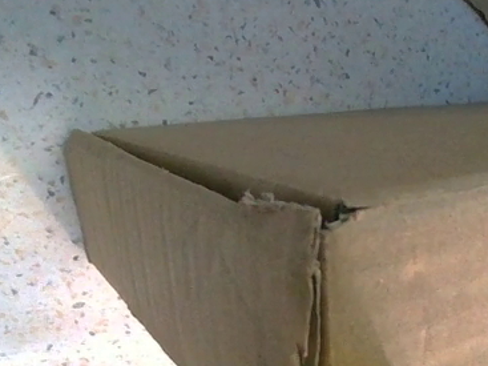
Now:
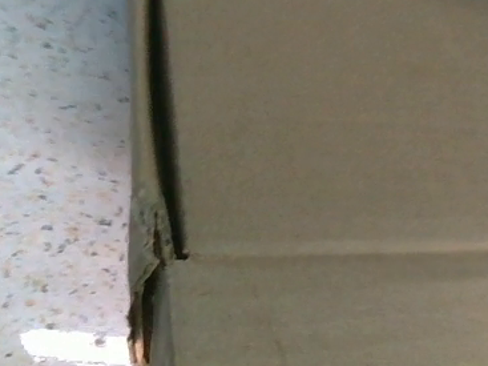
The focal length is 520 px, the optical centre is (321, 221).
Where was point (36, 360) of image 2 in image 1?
out of view
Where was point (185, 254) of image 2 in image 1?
moved
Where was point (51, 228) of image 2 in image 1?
out of view
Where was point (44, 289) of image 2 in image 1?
out of view
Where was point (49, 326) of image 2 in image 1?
out of view
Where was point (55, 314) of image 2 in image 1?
out of view
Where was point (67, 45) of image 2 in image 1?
out of view
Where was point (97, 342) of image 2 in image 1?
out of view
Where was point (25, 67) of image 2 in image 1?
out of view
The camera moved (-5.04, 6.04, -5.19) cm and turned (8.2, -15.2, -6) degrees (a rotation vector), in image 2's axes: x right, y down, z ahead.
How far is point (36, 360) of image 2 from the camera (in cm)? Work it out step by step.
In image 1: out of view, so can't triangulate
Depth ≈ 23.4 cm
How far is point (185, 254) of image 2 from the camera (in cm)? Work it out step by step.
In image 1: it moved, so can't triangulate
Depth ≈ 11.5 cm
